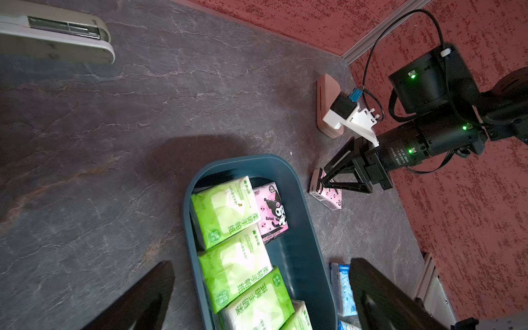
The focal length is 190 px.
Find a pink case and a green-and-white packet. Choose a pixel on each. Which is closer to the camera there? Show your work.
Pink case: pixel (272, 225), depth ≈ 26.3 cm
Green-and-white packet: pixel (235, 264), depth ≈ 19.0 cm
Comparison: 19.0 < 26.3
Closer to the camera: green-and-white packet
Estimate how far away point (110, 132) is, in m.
0.21
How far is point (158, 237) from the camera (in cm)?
20.9
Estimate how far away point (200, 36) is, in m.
0.32
